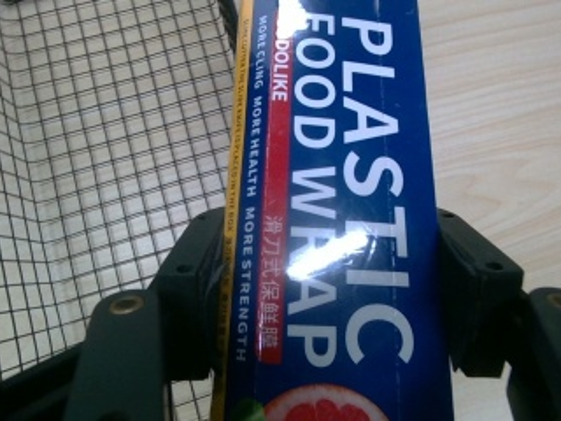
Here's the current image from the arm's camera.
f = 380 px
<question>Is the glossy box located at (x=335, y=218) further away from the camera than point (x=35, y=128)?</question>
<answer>No</answer>
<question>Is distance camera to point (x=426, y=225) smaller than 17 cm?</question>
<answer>Yes</answer>
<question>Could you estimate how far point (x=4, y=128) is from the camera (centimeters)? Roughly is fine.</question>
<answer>25</answer>
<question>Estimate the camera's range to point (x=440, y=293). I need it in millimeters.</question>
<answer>82</answer>
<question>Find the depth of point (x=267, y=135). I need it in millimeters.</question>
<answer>89</answer>
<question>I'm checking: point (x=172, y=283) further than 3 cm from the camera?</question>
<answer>Yes</answer>
